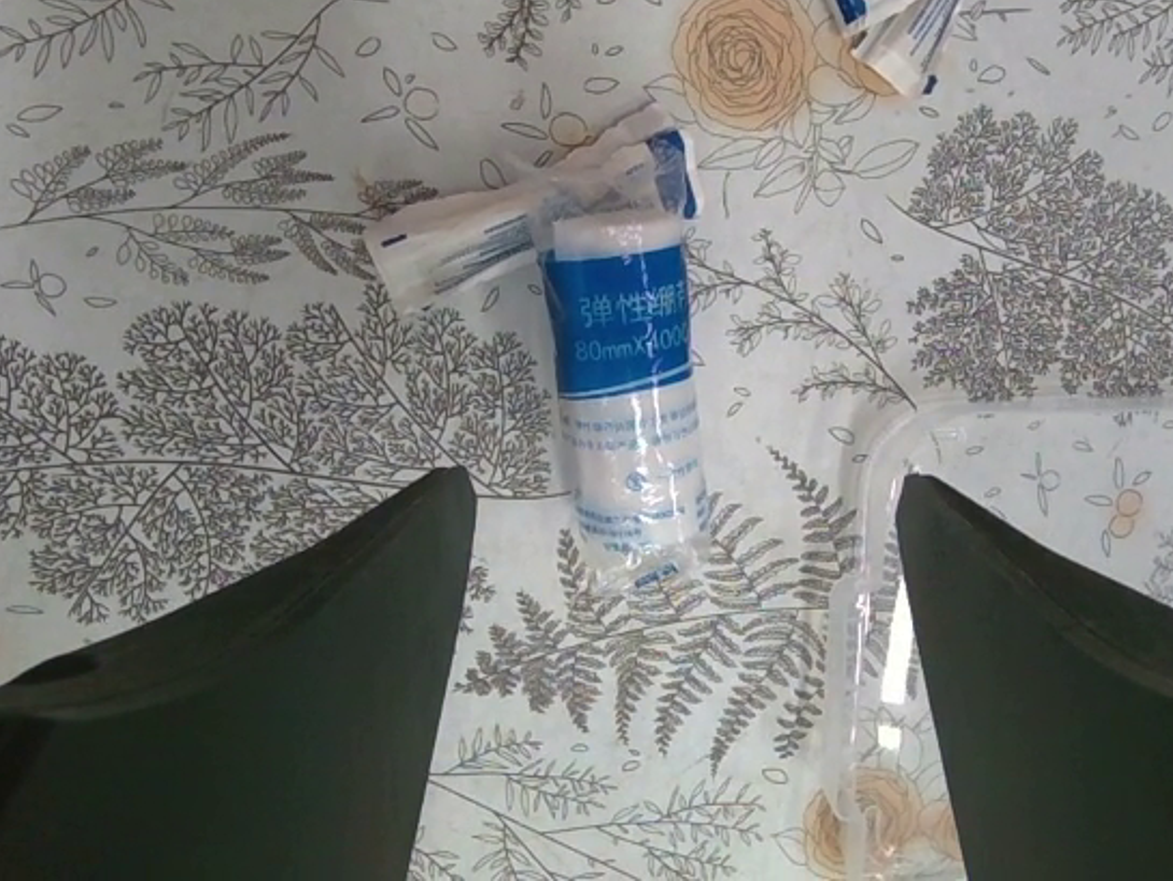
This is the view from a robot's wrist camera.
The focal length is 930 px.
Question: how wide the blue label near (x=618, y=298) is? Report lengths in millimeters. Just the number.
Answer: 32

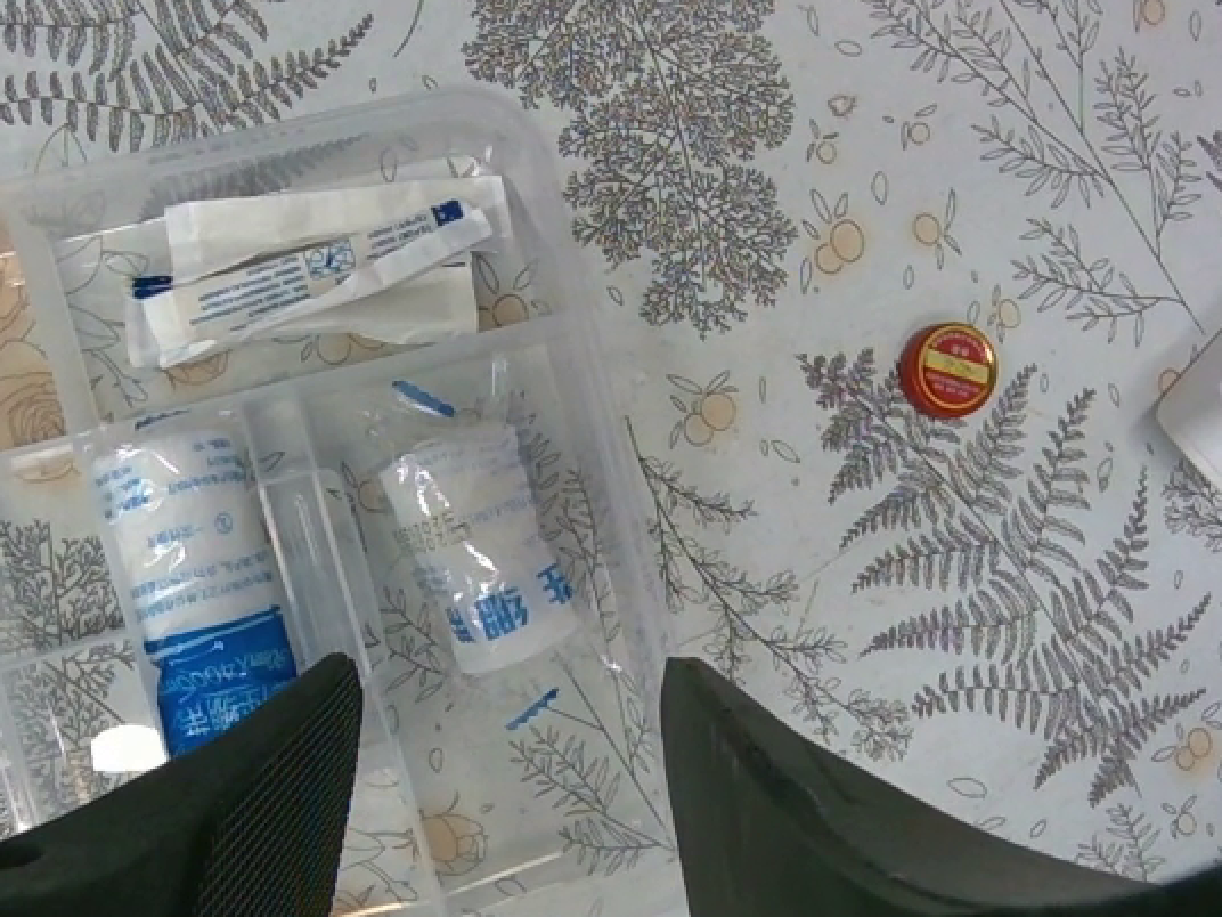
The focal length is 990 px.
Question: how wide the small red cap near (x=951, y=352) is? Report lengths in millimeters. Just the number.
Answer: 27

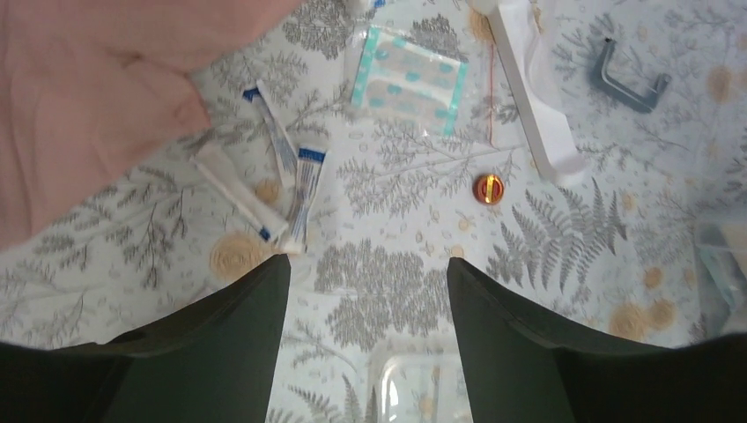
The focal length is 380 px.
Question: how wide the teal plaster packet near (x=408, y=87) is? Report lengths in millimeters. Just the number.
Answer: 63

